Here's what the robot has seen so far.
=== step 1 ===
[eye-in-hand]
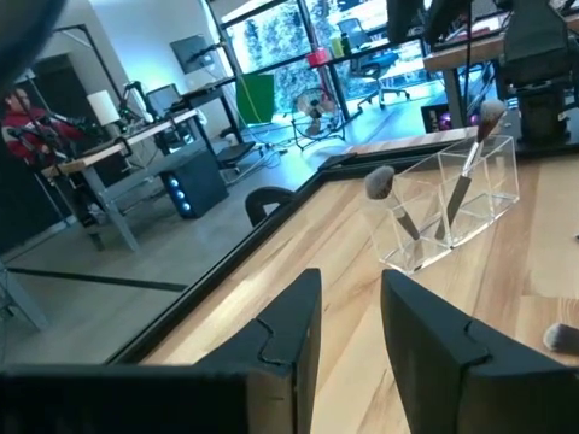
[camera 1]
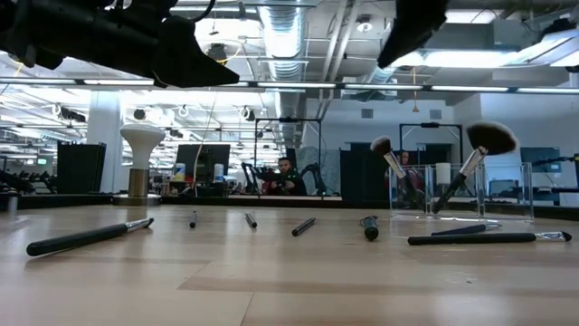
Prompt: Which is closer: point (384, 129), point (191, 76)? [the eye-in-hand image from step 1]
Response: Point (384, 129).

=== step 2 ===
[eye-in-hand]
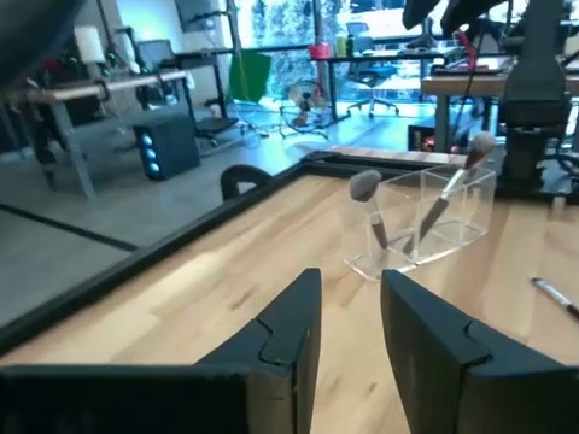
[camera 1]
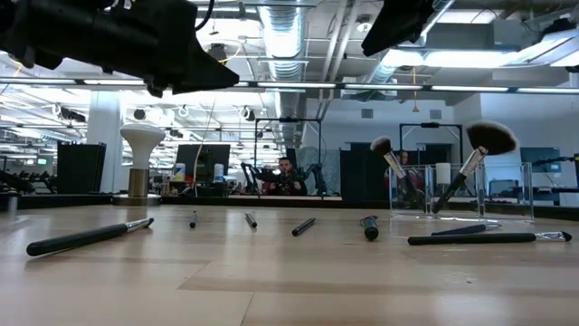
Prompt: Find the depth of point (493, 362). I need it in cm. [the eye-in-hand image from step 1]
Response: About 6 cm.

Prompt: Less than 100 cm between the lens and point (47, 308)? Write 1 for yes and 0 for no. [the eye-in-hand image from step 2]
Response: 1

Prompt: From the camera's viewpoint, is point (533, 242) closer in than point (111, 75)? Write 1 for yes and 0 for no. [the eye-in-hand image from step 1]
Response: 1

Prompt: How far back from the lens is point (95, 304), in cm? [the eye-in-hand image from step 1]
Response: About 277 cm.

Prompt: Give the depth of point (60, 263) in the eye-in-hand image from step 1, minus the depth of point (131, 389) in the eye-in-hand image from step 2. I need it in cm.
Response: 386 cm.

